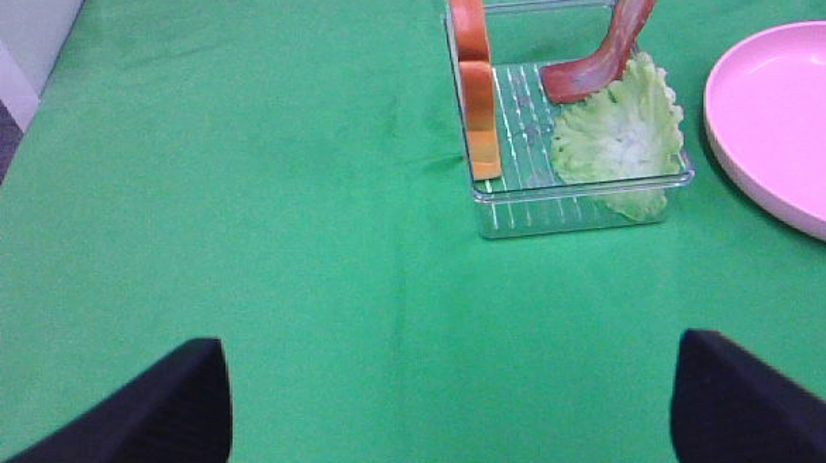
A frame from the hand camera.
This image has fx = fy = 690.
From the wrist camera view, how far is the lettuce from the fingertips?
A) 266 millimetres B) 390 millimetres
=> B) 390 millimetres
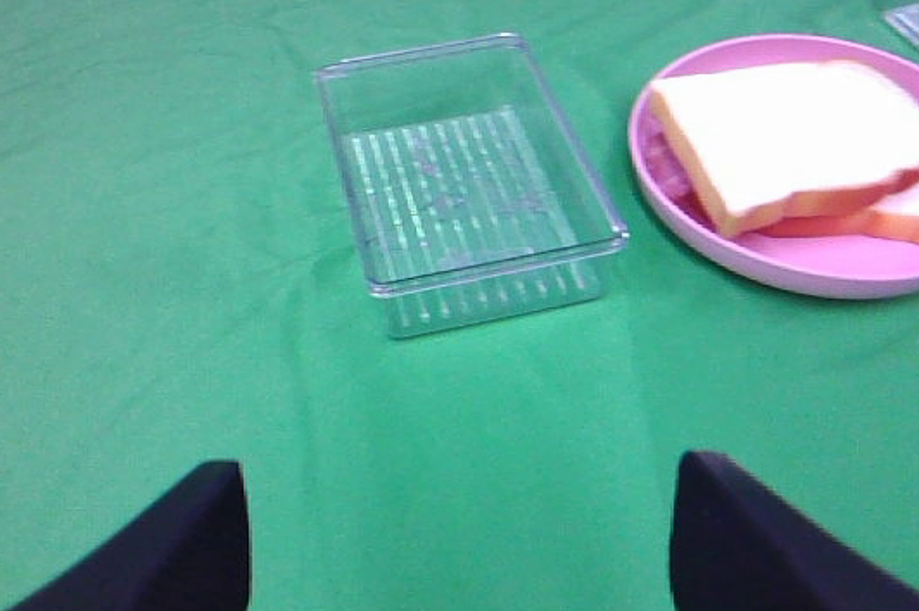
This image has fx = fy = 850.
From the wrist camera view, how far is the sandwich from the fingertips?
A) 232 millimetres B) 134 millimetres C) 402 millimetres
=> C) 402 millimetres
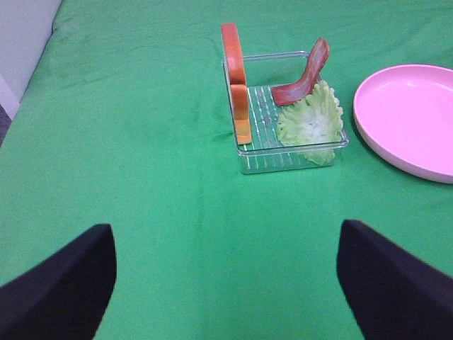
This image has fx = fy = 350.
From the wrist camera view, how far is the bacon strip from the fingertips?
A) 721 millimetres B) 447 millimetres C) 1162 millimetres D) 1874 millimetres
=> B) 447 millimetres
